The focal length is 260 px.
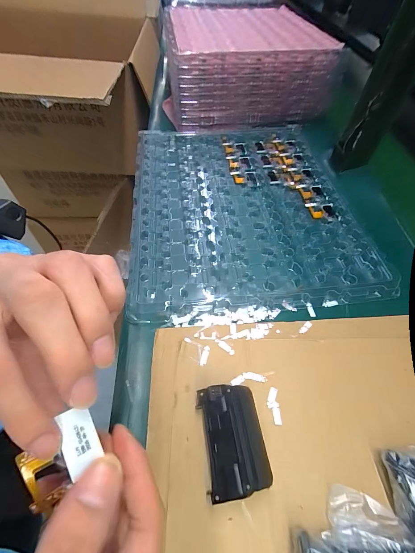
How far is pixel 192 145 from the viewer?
1.562 ft

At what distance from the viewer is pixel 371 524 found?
0.175 meters

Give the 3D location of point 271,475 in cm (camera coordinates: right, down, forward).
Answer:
(4.6, 14.4, 19.0)

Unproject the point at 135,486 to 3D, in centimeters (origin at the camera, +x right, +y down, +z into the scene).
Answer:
(-3.7, 10.9, 13.5)

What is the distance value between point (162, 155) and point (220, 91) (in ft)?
0.533

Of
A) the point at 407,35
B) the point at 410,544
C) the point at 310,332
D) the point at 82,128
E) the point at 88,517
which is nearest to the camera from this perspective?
the point at 88,517

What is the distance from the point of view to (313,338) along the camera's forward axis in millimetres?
260

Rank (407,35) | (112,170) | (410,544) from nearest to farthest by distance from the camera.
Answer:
1. (410,544)
2. (407,35)
3. (112,170)

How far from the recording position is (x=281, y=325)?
27.2cm

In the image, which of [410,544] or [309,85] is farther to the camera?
[309,85]

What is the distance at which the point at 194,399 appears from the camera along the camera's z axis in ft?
0.740

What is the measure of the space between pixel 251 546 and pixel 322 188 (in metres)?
0.414

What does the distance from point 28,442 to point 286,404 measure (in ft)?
0.613

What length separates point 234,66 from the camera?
0.446 m

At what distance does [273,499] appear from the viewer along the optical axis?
18.6cm

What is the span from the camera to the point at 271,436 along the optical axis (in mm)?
208

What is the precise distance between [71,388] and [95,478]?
0.042 metres

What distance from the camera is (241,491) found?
0.173 m

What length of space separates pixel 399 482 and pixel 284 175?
389 mm

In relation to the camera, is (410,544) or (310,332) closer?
(410,544)

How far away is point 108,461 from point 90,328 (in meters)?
0.061

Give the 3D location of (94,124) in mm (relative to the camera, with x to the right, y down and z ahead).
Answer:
(-265, -357, 615)

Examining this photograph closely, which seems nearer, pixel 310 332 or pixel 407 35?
pixel 310 332
